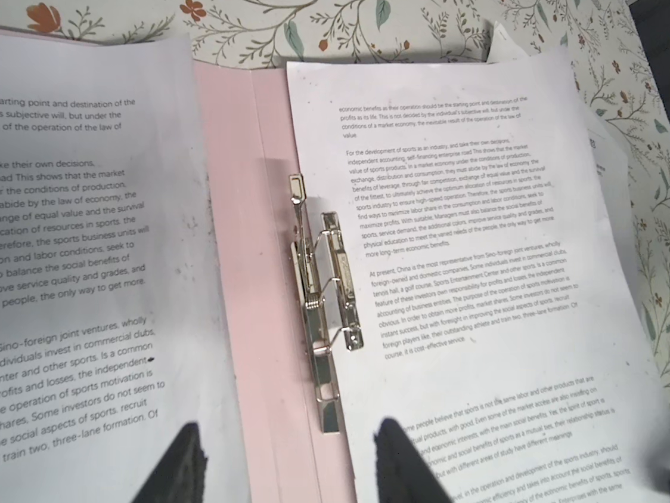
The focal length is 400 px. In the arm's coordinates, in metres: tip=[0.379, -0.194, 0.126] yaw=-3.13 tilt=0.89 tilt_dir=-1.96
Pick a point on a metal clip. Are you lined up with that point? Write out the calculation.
Metal clip: pixel (309, 289)
Where the gripper would land if lowered straight down: (186, 407)
Gap right in the picture ≈ 0.064 m
Gap up in the picture ≈ 0.053 m
Picture right, in the arm's axes = (cos(yaw), sin(yaw)) = (cos(-3.13), sin(-3.13)) = (-1.000, -0.012)
Picture up, in the arm's axes = (-sin(yaw), cos(yaw)) = (0.012, -1.000)
Move = gap right × picture right + gap up × picture up = 0.064 × (-1.000, -0.012) + 0.053 × (0.012, -1.000) = (-0.063, -0.054) m
Goal = tip + move = (0.379, -0.194) + (-0.063, -0.054) = (0.316, -0.248) m
Distance to move = √((-0.063)² + (-0.054)²) = 0.083 m
Lined up (within 0.02 m)? 0.083 ≥ 0.02, so no
